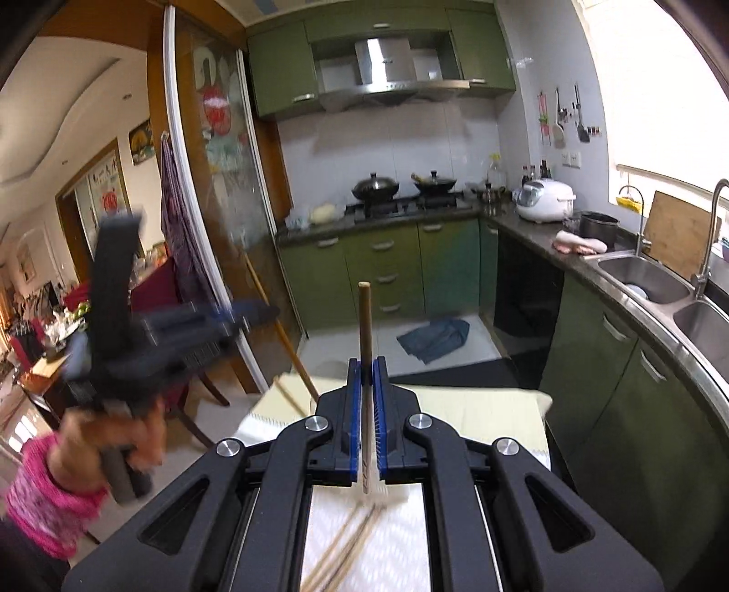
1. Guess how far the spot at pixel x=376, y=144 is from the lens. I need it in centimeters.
187.7 cm
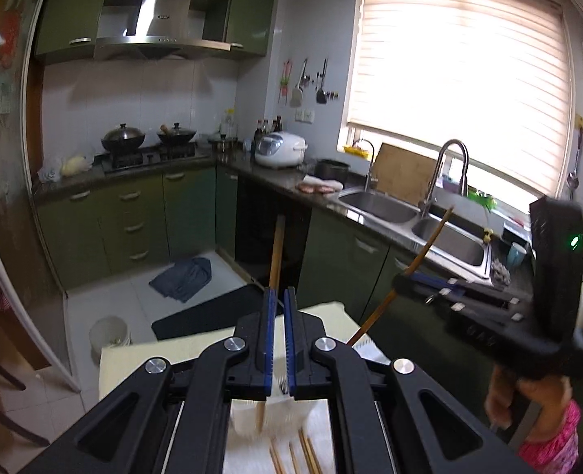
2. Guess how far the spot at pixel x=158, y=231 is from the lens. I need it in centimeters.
155.9 cm
